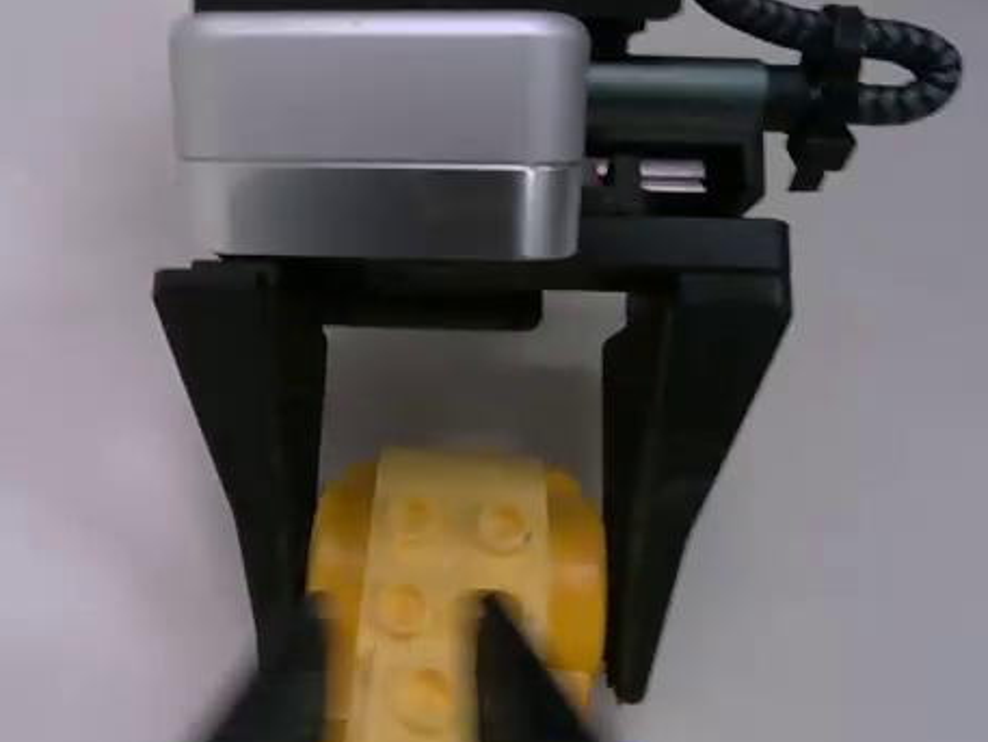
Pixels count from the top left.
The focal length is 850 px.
Given the gripper's current pointing direction, how far ahead of the fingertips is the yellow block in cm? Return JSON.
Answer:
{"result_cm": 5.1}
sideways move needed to align with the yellow block in cm? Return JSON. Count left as positive.
Answer:
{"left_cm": -0.5}
